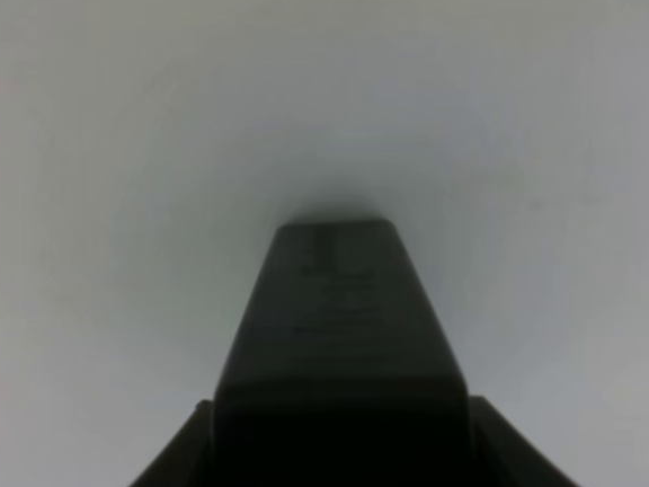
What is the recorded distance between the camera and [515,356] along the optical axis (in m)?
0.209

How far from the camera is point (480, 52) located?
0.613ft

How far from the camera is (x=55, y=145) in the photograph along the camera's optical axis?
0.187m

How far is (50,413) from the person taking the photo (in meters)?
0.204

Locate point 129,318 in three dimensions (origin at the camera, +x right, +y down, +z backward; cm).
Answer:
(-5.7, 2.2, -19.9)

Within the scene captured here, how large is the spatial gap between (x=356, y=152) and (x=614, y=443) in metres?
0.126

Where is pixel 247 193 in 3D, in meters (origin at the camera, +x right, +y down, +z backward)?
(-0.022, -0.014, -0.193)

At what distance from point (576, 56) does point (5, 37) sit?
0.152 meters

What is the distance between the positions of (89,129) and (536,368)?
0.148 meters

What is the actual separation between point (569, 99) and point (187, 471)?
149 millimetres

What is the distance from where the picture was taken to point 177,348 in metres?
0.202

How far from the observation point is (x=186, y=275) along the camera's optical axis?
0.646 ft

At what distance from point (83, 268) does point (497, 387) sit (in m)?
0.129

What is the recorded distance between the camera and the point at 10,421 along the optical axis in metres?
0.204

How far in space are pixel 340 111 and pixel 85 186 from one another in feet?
0.241

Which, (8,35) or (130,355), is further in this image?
(130,355)

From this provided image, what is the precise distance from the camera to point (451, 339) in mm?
208

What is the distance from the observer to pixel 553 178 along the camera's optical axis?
196 mm

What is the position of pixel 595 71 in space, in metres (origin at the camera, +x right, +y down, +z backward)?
(0.075, -0.047, -0.190)
